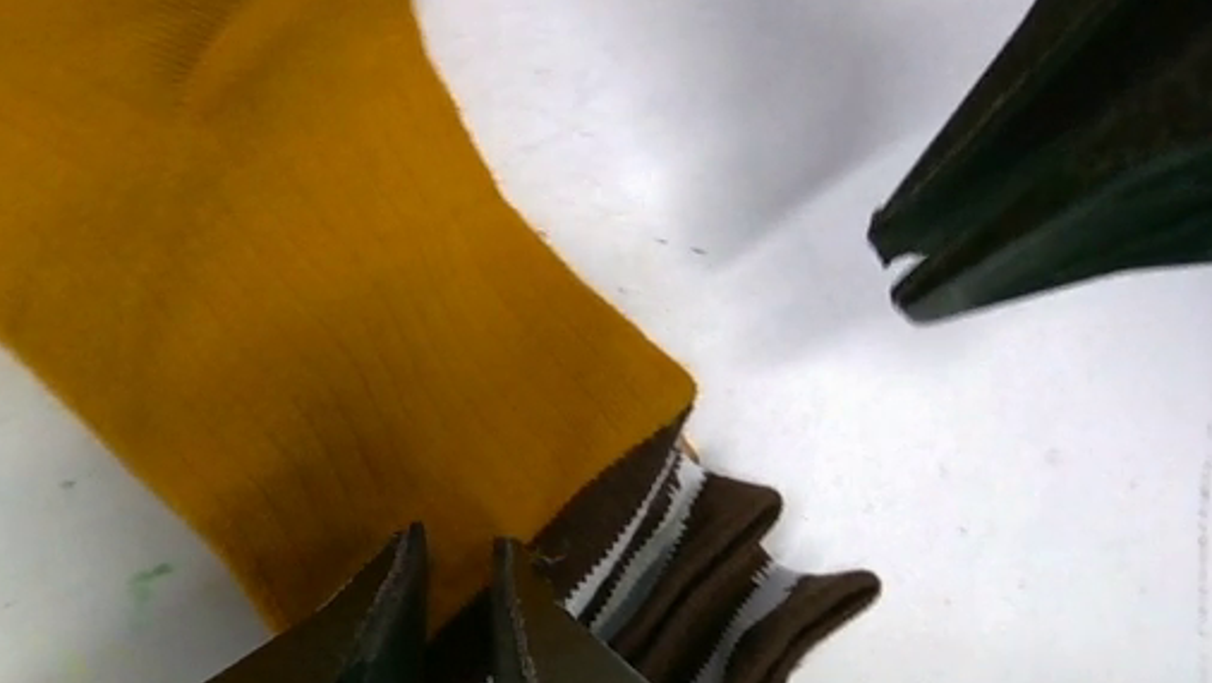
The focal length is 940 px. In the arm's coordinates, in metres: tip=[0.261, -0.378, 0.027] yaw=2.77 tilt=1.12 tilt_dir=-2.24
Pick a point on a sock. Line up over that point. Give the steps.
Sock: at (128, 104)
Spot straight below the gripper: (441, 556)
Gap right in the image ≈ -0.053 m
Gap up in the image ≈ 0.065 m
Image right, in the arm's axes = (cos(yaw), sin(yaw)) = (cos(2.77), sin(2.77)) = (-0.932, 0.363)
Image up, in the arm's axes = (-sin(yaw), cos(yaw)) = (-0.363, -0.932)
Move = gap right × image right + gap up × image up = -0.053 × (-0.932, 0.363) + 0.065 × (-0.363, -0.932) = (0.026, -0.080) m
New position = tip + move = (0.261, -0.378) + (0.026, -0.080) = (0.287, -0.458) m
Distance to move = √(0.026² + (-0.080)²) = 0.084 m
Already lined up (within 0.02 m)? 0.084 ≥ 0.02, so no
